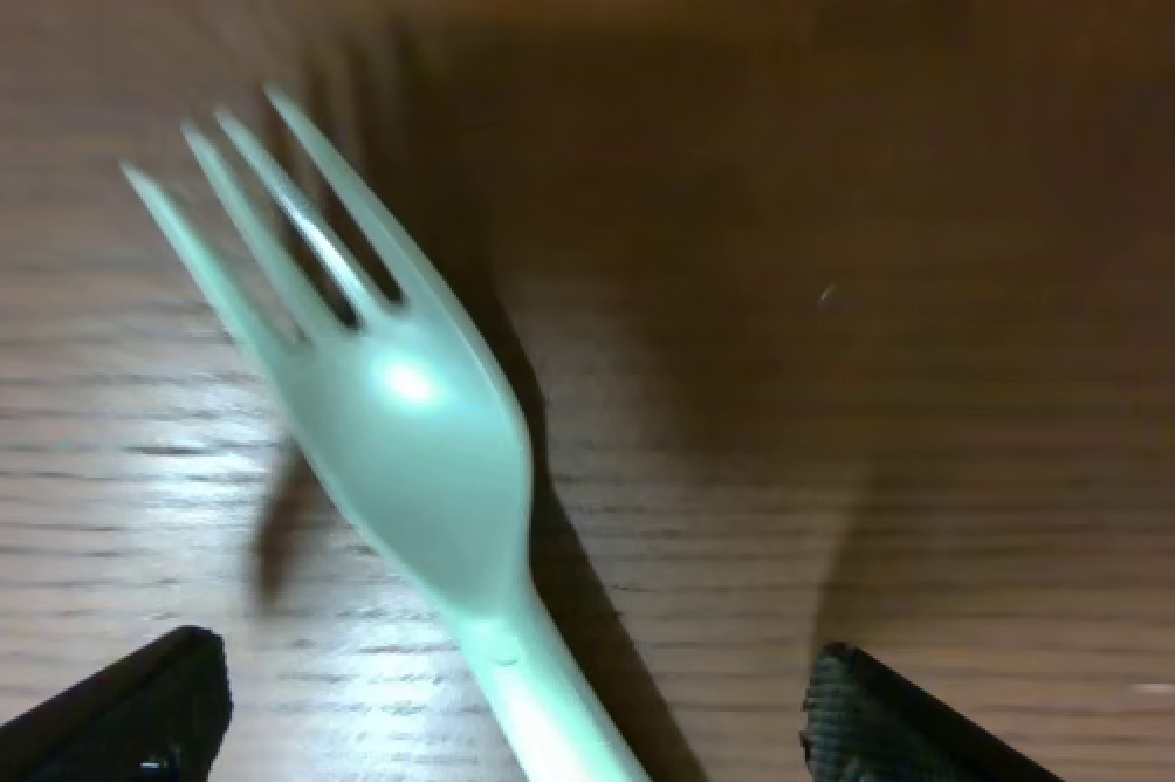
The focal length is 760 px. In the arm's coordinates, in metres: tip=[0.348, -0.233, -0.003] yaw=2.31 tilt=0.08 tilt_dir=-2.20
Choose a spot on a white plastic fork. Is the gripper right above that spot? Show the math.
White plastic fork: pixel (406, 417)
Where the gripper would land: (509, 681)
Gap right in the picture ~ -0.012 m
Gap up in the picture ~ 0.036 m
Picture right, in the arm's axes = (cos(yaw), sin(yaw)) = (cos(2.31), sin(2.31)) = (-0.674, 0.739)
Picture up, in the arm's axes = (-sin(yaw), cos(yaw)) = (-0.739, -0.674)
Move = gap right * picture right + gap up * picture up = -0.012 * (-0.674, 0.739) + 0.036 * (-0.739, -0.674) = (-0.019, -0.033) m
Goal = tip + move = (0.348, -0.233) + (-0.019, -0.033) = (0.329, -0.266) m
Length of the move = sqrt((-0.019)**2 + (-0.033)**2) = 0.038 m
Lined up (within 0.02 m)? 0.038 >= 0.02, so no
